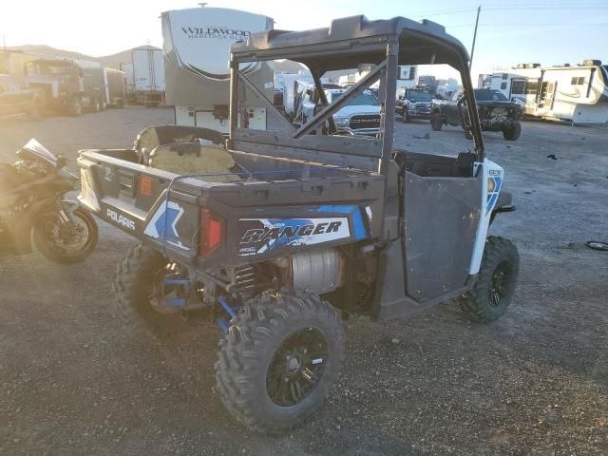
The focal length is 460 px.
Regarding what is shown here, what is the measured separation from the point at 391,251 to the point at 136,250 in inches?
74.9

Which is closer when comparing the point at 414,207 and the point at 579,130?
the point at 414,207

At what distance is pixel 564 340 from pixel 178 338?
10.5 feet

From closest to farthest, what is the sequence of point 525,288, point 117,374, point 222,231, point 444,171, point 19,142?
point 222,231, point 117,374, point 444,171, point 525,288, point 19,142

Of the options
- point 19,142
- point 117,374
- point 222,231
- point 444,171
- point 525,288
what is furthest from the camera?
point 19,142

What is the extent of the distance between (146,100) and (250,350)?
104 feet

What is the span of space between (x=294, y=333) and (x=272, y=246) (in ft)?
1.77

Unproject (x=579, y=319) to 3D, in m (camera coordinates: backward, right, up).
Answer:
(-4.25, 2.55, -0.85)

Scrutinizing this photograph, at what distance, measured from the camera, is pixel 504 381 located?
129 inches

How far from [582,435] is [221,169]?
302cm

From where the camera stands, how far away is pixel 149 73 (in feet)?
99.9

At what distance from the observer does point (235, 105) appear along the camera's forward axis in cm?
396

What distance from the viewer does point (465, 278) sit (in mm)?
3697

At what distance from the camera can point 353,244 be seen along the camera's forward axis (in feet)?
9.77

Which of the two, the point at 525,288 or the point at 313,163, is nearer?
the point at 313,163

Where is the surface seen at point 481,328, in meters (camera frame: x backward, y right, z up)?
(-4.05, 1.57, -0.89)

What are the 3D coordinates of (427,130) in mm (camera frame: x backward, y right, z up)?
(-21094, 5670, 4488)

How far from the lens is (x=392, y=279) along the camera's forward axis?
9.98ft

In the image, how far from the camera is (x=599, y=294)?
478cm

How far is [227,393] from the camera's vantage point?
2.44 m

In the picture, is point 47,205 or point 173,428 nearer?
point 173,428

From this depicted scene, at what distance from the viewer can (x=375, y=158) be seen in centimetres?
289

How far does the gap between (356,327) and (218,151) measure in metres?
1.87
